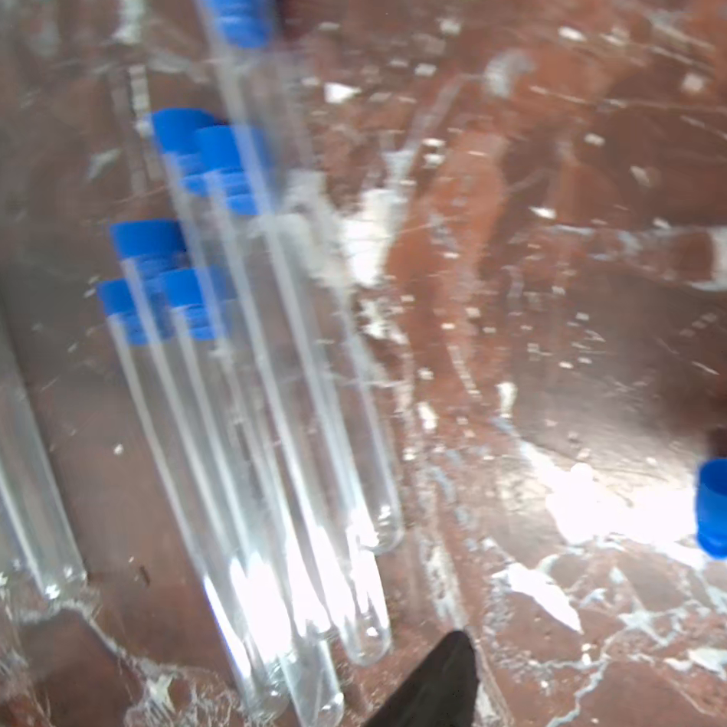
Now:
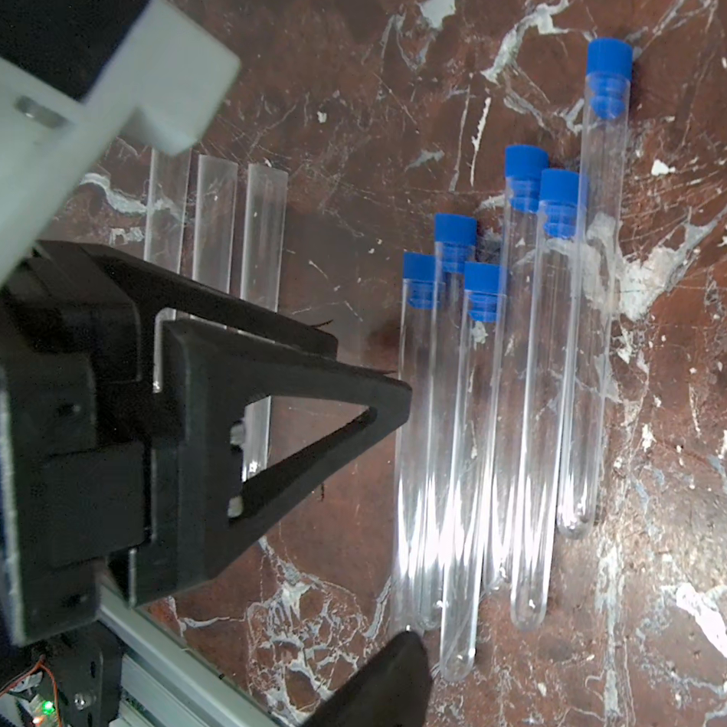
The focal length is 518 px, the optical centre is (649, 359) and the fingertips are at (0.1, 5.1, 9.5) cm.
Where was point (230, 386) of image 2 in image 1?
out of view
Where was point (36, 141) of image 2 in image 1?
out of view
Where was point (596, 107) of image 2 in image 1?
[228, 35]
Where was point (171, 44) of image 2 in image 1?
out of view
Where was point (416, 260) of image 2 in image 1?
[112, 289]
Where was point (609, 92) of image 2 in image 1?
[233, 10]
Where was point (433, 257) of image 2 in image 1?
[127, 279]
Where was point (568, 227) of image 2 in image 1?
[250, 197]
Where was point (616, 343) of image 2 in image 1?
[362, 320]
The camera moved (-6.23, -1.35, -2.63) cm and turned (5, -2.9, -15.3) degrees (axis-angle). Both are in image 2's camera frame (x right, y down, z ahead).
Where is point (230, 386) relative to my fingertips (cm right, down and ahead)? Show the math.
In image 1: out of view, so can't triangulate
Depth ~ 13.6 cm
Right of the camera = (x - centre x) * depth / focal length = (230 - 649) * 13.6 / 518 = -11.0 cm
Down from the camera = (y - centre y) * depth / focal length = (386 - 359) * 13.6 / 518 = 0.7 cm
Offset = (right, down, depth) - fingertips = (-11.0, 0.7, 13.6) - (0.1, 5.1, 9.5) = (-11.1, -4.4, 4.1) cm
Between the fingers? no
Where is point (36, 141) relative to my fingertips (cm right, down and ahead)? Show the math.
In image 1: out of view, so can't triangulate
Depth ~ 11.4 cm
Right of the camera ~ -13.6 cm
Down from the camera ~ -4.5 cm
Offset = (right, down, depth) - fingertips = (-13.6, -4.5, 11.4) - (0.1, 5.1, 9.5) = (-13.7, -9.6, 1.9) cm
Between the fingers? no
